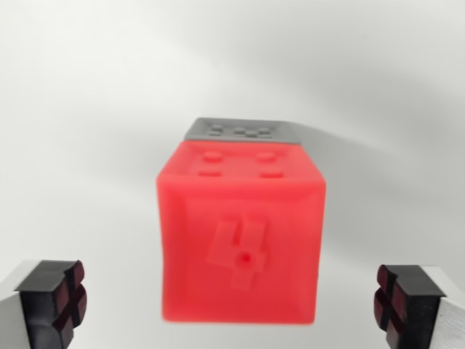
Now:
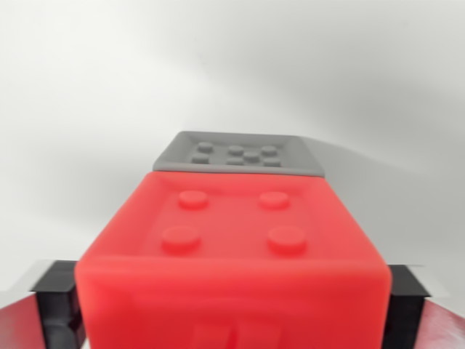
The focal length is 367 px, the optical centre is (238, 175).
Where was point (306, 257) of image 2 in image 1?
[282, 178]
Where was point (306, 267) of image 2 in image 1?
[282, 182]
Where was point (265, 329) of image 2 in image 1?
[259, 218]
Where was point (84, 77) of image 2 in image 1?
[126, 76]
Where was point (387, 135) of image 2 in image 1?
[353, 120]
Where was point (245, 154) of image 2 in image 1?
[246, 132]
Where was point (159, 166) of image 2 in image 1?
[188, 137]
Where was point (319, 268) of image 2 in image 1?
[289, 183]
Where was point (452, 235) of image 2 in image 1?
[405, 198]
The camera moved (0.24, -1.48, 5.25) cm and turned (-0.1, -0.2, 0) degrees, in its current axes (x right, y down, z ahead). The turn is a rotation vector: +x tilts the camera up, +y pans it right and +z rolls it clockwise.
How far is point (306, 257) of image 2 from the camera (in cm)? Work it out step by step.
Match in image 1: (282, 178)
Lens distortion: small
Corrected for the turn = (282, 178) rotated by (0.1, 0.2, 0) degrees = (283, 177)
Disparity in y = 177 - 257 = -80 px
Pixels from centre = 177 - 175 = 2 px
Depth = (focal length × move down - pixels from centre × move ahead) / disparity = (367 × (-1.48) - 2 × 5.25) / (-80) = (-543.16 - 10.5) / (-80) = -553.66 / (-80) = 6.9 cm
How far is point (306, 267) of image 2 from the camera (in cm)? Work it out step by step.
Match in image 1: (282, 182)
Lens distortion: small
Corrected for the turn = (282, 182) rotated by (0.1, 0.2, 0) degrees = (283, 181)
Disparity in y = 181 - 267 = -86 px
Pixels from centre = 181 - 175 = 6 px
Depth = (focal length × move down - pixels from centre × move ahead) / disparity = (367 × (-1.48) - 6 × 5.25) / (-86) = (-543.16 - 31.5) / (-86) = -574.66 / (-86) = 6.7 cm
